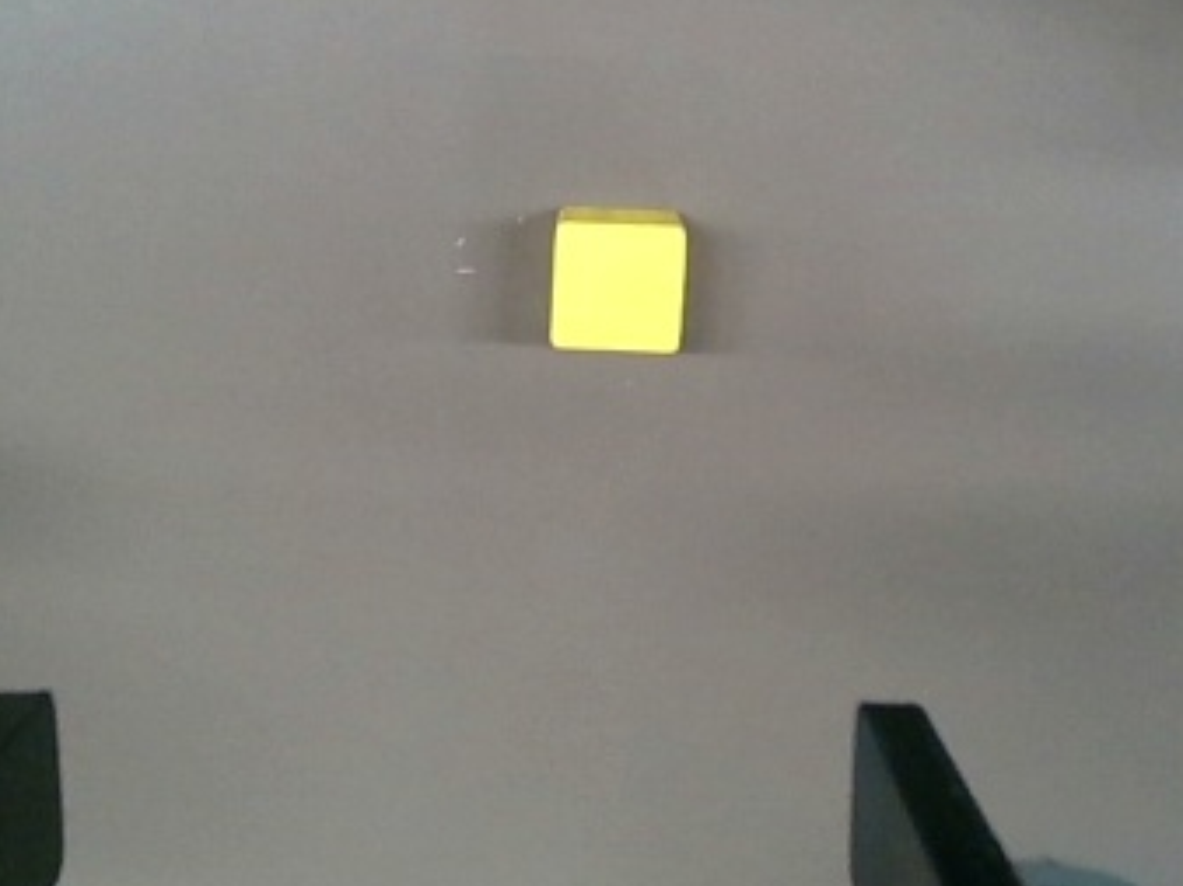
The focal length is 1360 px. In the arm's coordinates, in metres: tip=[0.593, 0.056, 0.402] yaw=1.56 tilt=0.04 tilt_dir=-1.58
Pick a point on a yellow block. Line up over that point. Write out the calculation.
Yellow block: pixel (624, 257)
Where the gripper would land: (557, 292)
Gap right in the picture ~ 0.025 m
Gap up in the picture ~ 0.013 m
Picture right, in the arm's axes = (cos(yaw), sin(yaw)) = (cos(1.56), sin(1.56)) = (0.011, 1.000)
Picture up, in the arm's axes = (-sin(yaw), cos(yaw)) = (-1.000, 0.011)
Move = gap right * picture right + gap up * picture up = 0.025 * (0.011, 1.000) + 0.013 * (-1.000, 0.011) = (-0.013, 0.025) m
New position = tip + move = (0.593, 0.056) + (-0.013, 0.025) = (0.580, 0.081) m
Distance to move = sqrt((-0.013)**2 + 0.025**2) = 0.028 m
Already lined up (within 0.02 m)? 0.028 >= 0.02, so no
